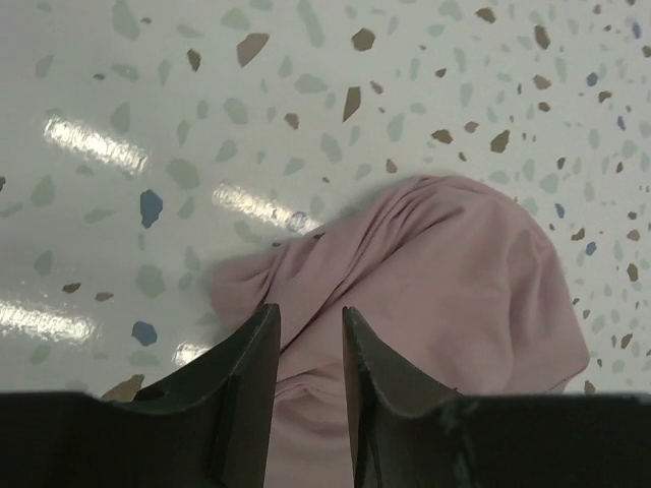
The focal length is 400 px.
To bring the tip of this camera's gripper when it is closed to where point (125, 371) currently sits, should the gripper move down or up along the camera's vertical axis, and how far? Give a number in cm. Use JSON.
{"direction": "down", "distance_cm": 4.8}

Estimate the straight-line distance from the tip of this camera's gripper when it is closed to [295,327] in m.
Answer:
0.09

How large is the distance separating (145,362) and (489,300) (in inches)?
9.17

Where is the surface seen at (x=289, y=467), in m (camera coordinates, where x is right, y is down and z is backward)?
(-0.029, 0.148, -0.264)

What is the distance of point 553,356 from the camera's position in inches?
11.60

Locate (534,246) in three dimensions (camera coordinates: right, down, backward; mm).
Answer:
(149, -1, -291)

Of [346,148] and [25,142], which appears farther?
[346,148]

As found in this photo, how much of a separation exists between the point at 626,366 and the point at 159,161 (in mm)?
475

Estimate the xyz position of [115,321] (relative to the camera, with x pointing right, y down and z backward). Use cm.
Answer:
(-12.3, 4.2, -22.4)

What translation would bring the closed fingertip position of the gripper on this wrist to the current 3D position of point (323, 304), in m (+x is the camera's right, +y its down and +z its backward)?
(0.003, 0.011, -0.096)

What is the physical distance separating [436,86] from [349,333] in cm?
24.5

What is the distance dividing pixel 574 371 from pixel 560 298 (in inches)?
2.23

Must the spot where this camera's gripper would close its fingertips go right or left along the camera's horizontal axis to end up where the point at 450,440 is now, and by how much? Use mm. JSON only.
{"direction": "right", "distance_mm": 18}

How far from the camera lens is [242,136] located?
245 mm

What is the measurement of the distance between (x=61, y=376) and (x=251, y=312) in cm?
10.8

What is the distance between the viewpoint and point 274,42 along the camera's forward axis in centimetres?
24.9

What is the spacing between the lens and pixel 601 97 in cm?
36.8

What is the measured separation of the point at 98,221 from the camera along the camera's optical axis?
0.715 feet

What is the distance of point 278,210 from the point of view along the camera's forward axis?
0.842ft

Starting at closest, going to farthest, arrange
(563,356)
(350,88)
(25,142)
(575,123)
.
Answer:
1. (25,142)
2. (350,88)
3. (563,356)
4. (575,123)

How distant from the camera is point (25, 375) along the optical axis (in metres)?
0.21

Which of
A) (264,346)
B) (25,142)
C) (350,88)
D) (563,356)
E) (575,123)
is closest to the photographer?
(264,346)

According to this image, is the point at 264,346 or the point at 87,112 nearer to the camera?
the point at 264,346

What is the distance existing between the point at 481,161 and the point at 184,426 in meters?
0.32

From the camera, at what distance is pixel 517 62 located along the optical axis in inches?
12.86

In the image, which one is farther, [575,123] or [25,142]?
[575,123]

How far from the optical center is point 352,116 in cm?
27.3
